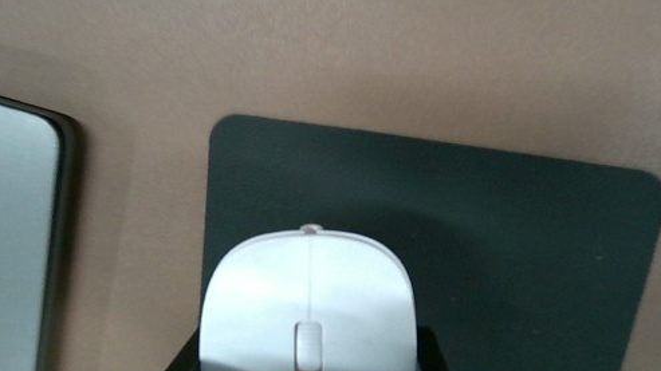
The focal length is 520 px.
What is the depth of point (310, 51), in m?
0.18
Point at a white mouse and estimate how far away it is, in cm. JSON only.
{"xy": [307, 328], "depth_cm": 12.6}
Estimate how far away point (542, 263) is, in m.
0.19
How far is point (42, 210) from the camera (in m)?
0.19
